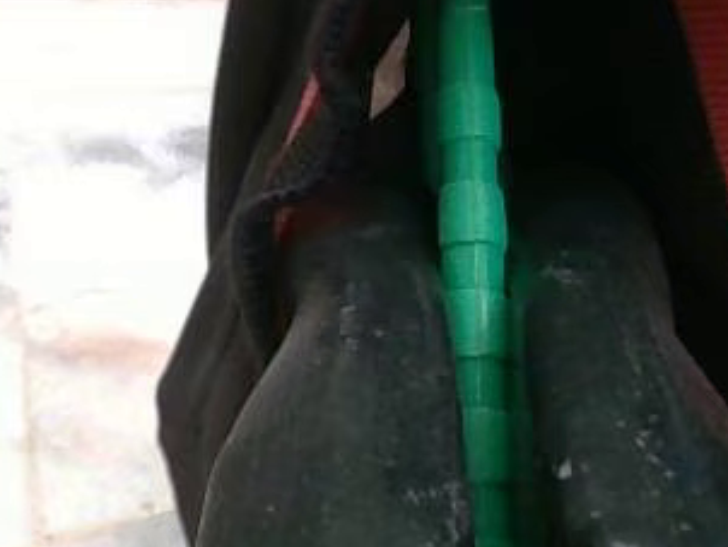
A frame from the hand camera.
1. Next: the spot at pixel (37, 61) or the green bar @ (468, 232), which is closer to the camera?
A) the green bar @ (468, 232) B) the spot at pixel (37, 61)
A
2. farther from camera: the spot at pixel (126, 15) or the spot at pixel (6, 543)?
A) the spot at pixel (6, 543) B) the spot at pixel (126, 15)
B
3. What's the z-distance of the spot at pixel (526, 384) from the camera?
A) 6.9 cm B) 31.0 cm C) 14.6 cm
A
